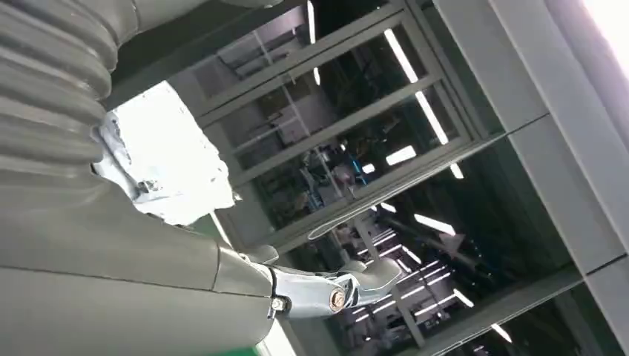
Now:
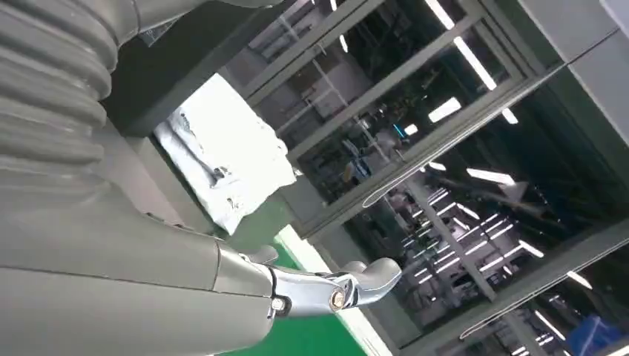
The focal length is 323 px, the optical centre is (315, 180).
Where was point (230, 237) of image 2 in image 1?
hidden
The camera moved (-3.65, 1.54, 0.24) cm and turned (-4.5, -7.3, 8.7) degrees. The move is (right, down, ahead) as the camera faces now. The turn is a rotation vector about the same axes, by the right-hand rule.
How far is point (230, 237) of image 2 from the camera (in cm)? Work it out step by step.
In image 1: hidden, so can't triangulate
Depth ≈ 46.7 cm
